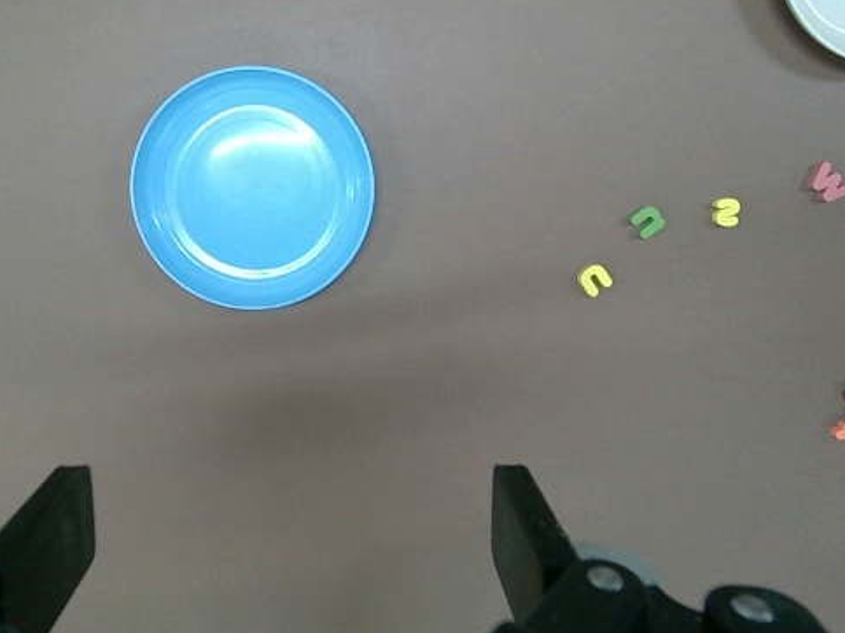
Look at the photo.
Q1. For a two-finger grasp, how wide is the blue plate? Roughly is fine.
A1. 8 in

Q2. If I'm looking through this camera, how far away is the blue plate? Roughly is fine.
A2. 22 in

